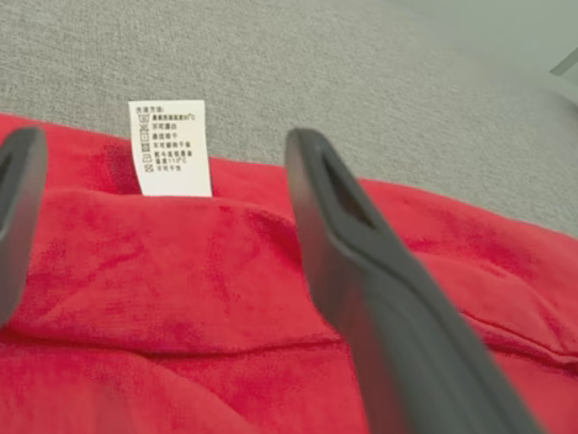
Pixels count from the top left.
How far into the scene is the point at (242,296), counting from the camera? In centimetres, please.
~17.6 centimetres
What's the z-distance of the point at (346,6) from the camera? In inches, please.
~15.5 inches
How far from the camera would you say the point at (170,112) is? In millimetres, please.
~171 millimetres
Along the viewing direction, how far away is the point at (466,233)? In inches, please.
~10.1 inches
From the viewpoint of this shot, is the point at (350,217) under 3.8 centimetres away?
No
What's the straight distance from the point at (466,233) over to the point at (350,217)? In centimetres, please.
~18.0 centimetres
